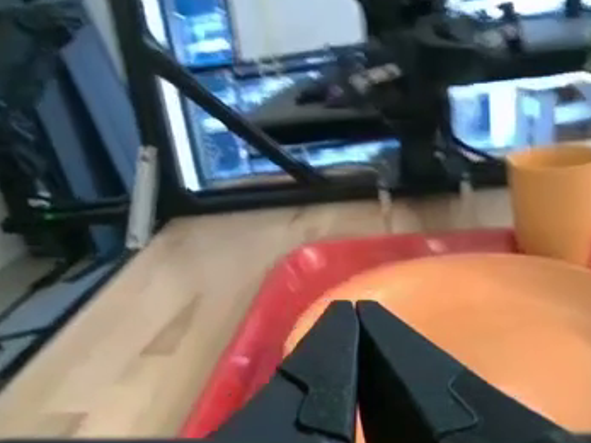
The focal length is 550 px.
Query: Depth of the spot at pixel (246, 14) minus depth of the spot at pixel (159, 413)? In centimetres, please. Roughly is fine.
Result: About 284cm.
Query: Need depth of the spot at pixel (489, 363) from the camera. In centimetres, please. Roughly is fine.
Result: Approximately 37cm.
Query: is the spot at pixel (499, 166) behind the spot at pixel (406, 275) depth-wise
Result: Yes
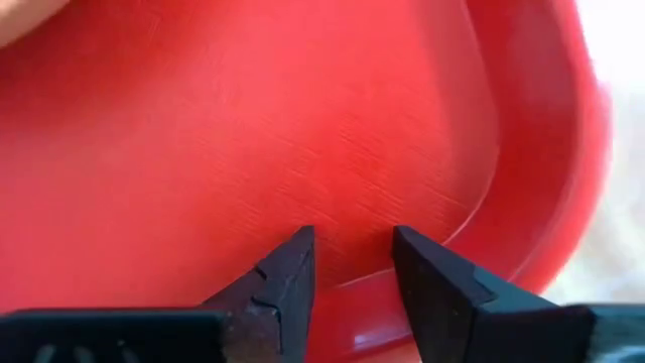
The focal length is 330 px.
Query: Depth of the spot at pixel (208, 146) minus depth of the spot at pixel (449, 291)? In centimetres, please. Roughly is fine.
Result: About 3cm.
Query: Need depth of the spot at pixel (407, 221) from the camera. In centimetres, please. Roughly is fine.
Result: Approximately 10cm.
